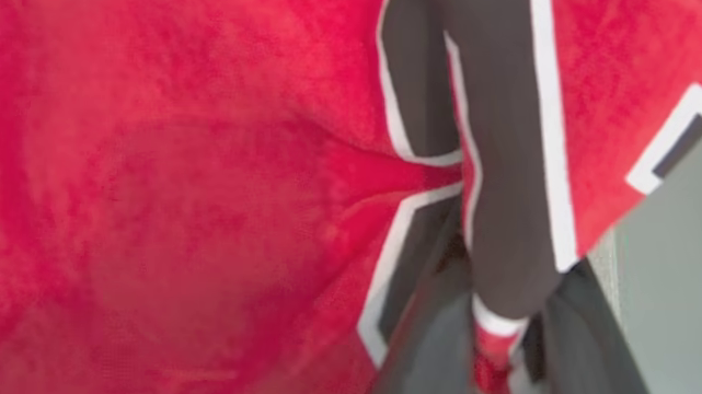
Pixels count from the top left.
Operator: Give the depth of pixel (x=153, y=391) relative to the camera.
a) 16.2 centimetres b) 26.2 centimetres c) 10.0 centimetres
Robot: a
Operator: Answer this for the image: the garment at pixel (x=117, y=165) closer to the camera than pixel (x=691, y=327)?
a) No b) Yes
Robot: b
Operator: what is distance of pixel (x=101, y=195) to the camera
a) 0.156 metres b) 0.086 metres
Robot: a
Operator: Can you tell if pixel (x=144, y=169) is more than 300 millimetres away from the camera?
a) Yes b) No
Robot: b
